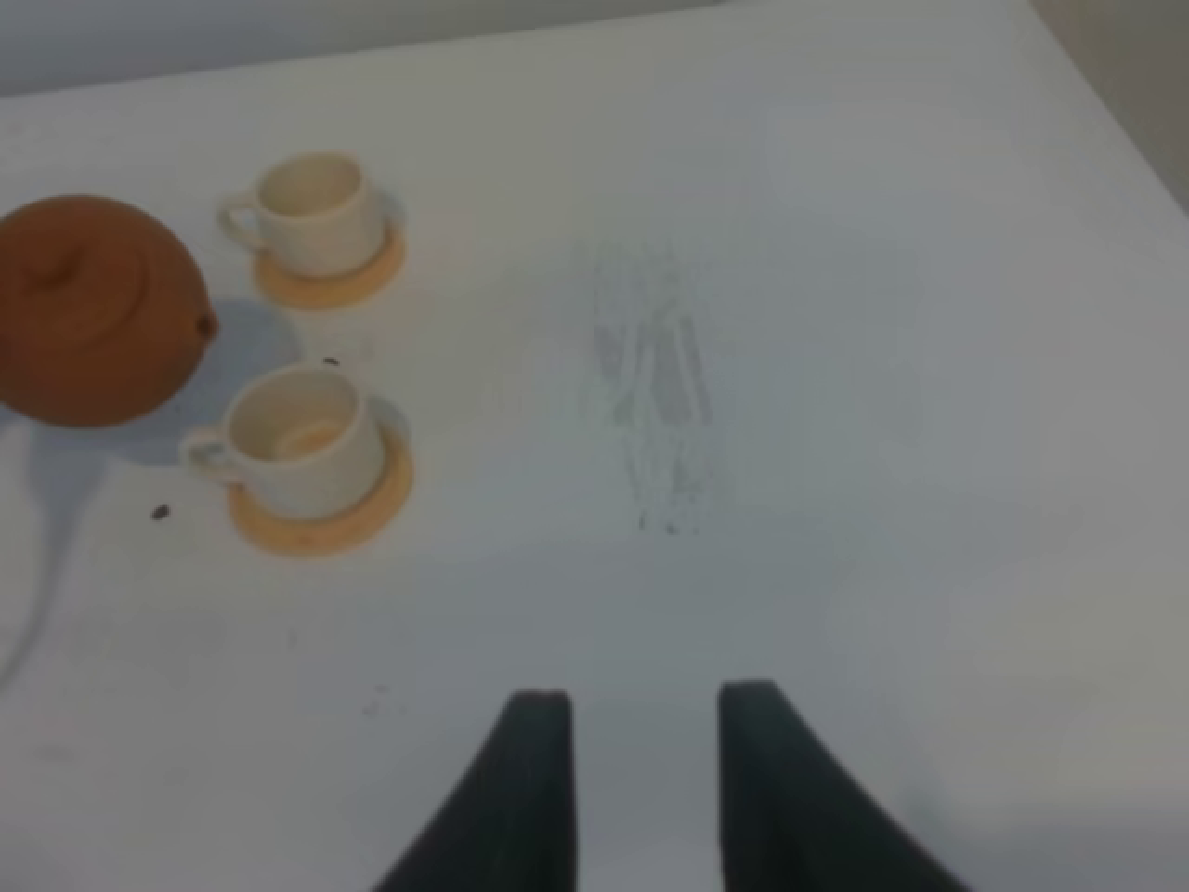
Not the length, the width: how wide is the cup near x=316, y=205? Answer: For the cup near x=316, y=205, the width is 0.067 m.
